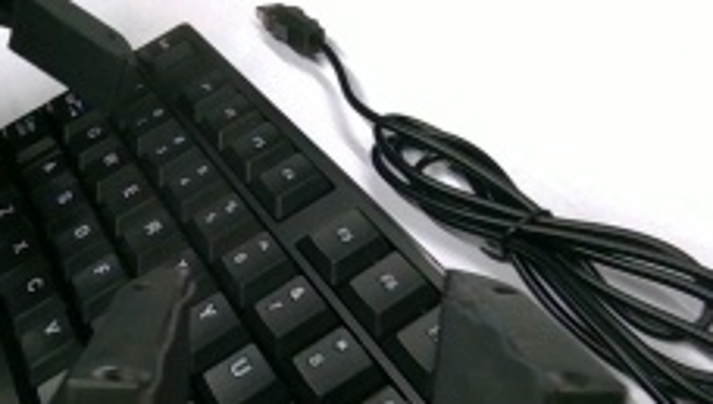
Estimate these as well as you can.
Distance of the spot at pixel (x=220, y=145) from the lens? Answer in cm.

20.9 centimetres

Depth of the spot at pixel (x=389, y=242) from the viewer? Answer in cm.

17.2 centimetres

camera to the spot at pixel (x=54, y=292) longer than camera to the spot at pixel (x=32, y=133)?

No

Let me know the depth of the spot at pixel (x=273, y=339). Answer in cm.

15.8 centimetres

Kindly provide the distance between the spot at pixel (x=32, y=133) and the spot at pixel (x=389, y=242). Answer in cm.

14.1 centimetres

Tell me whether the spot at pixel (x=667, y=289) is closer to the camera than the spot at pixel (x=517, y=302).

No

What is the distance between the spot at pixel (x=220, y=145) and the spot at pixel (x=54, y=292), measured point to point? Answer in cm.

6.7 centimetres

